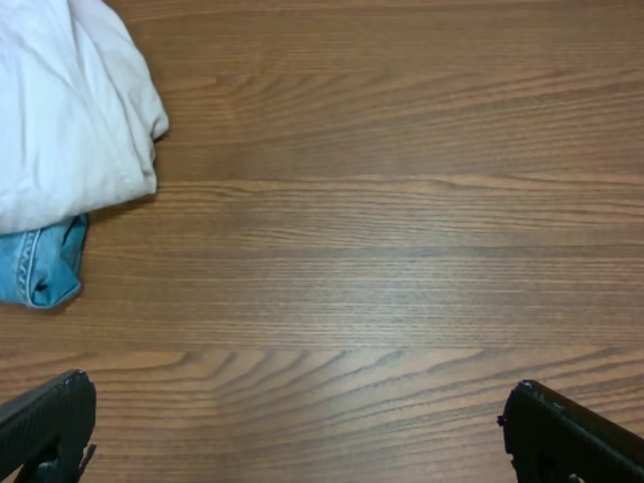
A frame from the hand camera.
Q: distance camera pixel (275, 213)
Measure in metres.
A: 0.407
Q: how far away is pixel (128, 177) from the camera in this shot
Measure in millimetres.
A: 373
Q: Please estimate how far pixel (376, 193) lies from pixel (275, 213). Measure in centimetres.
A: 9.7
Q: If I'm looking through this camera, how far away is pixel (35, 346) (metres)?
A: 0.363
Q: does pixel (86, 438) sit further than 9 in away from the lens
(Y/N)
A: N
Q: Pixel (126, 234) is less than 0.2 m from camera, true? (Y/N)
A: N
